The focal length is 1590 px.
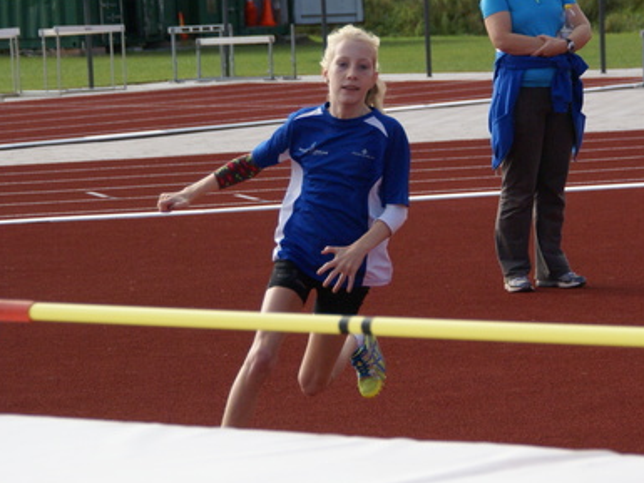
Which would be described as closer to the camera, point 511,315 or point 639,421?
point 639,421

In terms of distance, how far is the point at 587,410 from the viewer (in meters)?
5.75

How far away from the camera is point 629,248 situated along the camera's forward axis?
932 cm

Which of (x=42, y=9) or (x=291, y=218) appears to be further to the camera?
(x=42, y=9)

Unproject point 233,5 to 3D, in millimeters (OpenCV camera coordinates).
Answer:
(-1773, -4718, 31775)

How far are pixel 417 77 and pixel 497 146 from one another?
51.8 ft

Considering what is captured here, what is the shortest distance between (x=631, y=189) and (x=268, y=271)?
13.2ft

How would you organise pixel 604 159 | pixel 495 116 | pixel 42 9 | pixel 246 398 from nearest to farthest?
1. pixel 246 398
2. pixel 495 116
3. pixel 604 159
4. pixel 42 9

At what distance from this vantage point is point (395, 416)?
5.76 m

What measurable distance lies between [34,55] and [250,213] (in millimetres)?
21039

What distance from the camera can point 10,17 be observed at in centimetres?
3044

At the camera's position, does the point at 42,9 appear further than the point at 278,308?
Yes

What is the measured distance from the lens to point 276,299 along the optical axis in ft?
16.7

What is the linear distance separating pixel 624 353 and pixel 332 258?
205 centimetres

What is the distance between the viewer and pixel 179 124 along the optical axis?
61.1 feet

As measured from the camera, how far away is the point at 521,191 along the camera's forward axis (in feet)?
26.0

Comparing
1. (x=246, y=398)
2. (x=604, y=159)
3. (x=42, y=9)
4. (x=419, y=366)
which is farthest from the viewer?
(x=42, y=9)

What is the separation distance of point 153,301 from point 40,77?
1922cm

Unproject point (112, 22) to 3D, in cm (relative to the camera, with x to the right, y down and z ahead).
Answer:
(-417, -437, 3171)

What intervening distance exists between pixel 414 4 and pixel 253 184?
2464 cm

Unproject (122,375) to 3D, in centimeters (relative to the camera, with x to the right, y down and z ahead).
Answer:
(-82, 55, 656)

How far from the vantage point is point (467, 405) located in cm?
586

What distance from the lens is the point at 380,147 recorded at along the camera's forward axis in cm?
523
